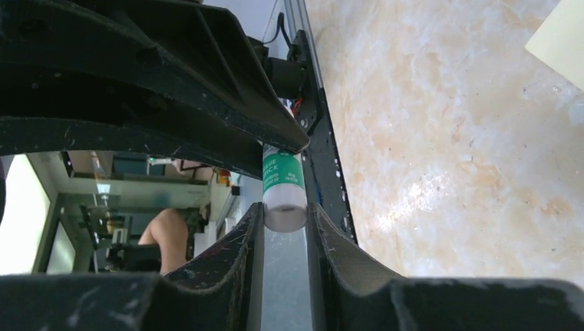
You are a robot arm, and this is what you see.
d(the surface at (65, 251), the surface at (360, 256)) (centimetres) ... 510.5
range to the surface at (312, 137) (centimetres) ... 50.8
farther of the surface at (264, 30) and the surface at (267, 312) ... surface at (264, 30)
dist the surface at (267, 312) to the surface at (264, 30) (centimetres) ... 64.5
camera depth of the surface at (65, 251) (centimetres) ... 417.9
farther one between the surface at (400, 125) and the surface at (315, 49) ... surface at (315, 49)
